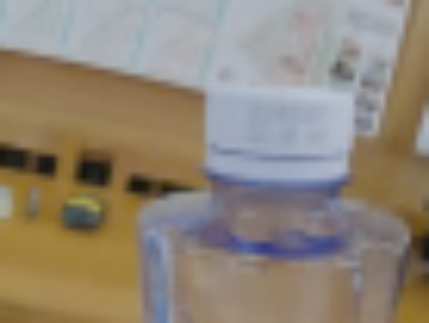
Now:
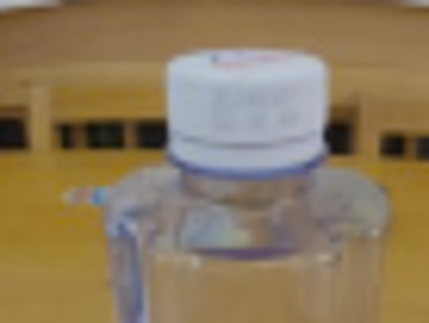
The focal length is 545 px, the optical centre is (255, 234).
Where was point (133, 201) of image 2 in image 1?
moved
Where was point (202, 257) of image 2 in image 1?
moved
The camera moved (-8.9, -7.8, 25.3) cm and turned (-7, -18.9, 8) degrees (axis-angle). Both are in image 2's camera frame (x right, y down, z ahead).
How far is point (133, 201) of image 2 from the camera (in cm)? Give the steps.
Same point in image 1: it moved, so can't triangulate
Estimated depth ~ 10.9 cm
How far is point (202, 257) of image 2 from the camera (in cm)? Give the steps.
Same point in image 1: it moved, so can't triangulate
Estimated depth ~ 9.8 cm
